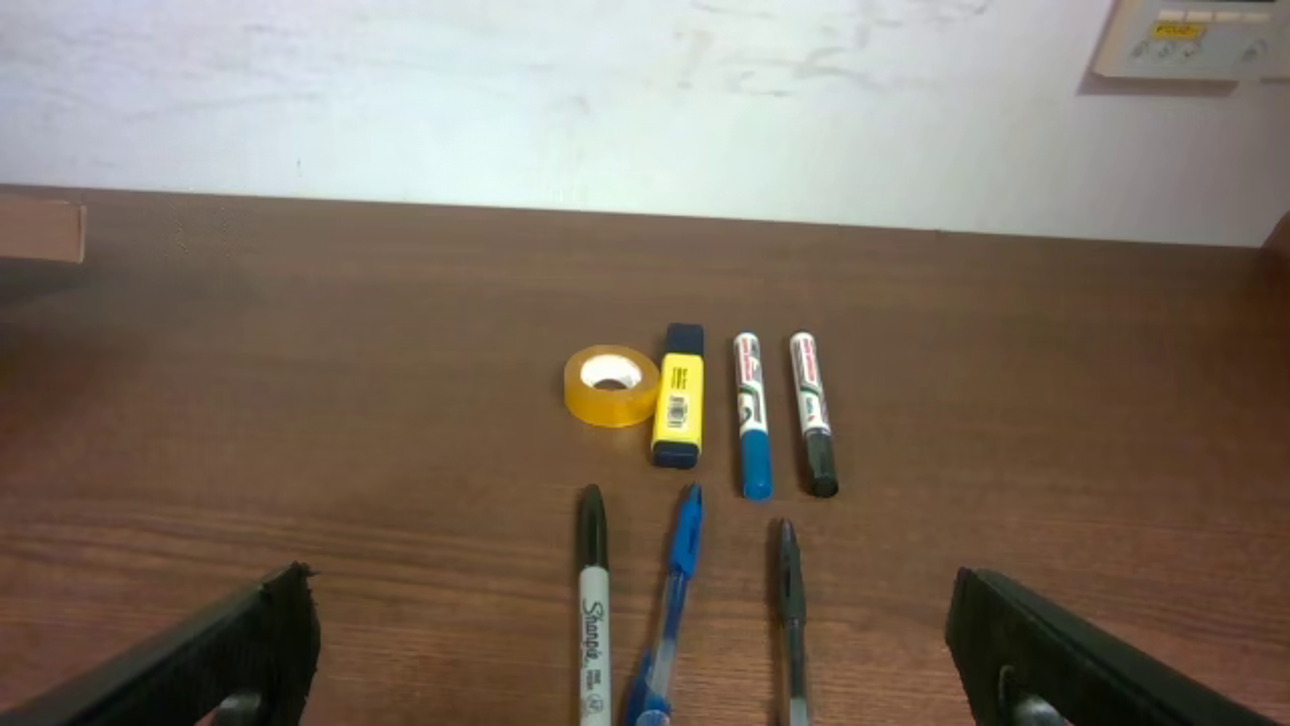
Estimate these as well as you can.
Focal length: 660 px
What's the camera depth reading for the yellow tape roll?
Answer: 367 mm
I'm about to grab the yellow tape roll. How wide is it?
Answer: 53 mm
